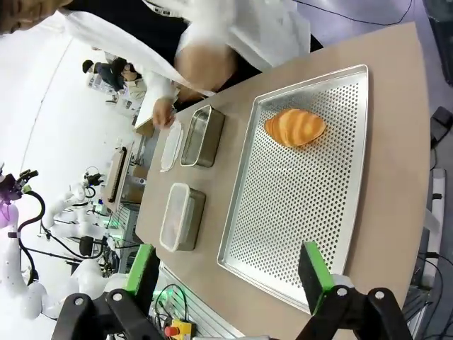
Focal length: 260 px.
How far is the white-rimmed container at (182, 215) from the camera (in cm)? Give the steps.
Physical size ~ 17.4 cm
Opposite edges: (175, 251), (189, 187)
Size in pixels = sqrt((189 - 175)**2 + (251 - 187)**2) = 66 px
Distance = focal length * physical size / size in pixels = 260 * 17.4 / 66 = 68.5 cm
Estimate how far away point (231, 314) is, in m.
0.487
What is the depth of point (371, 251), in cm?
29.9
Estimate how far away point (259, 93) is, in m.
0.623
